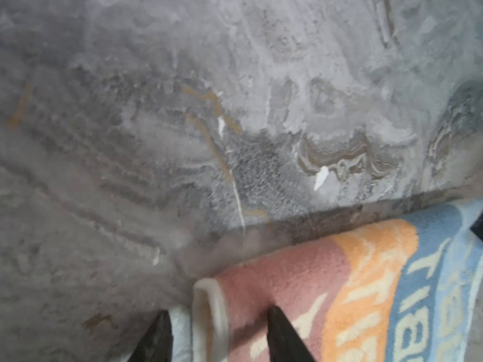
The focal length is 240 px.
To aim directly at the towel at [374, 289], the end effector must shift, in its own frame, down.
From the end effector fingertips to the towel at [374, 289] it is 99 millimetres.
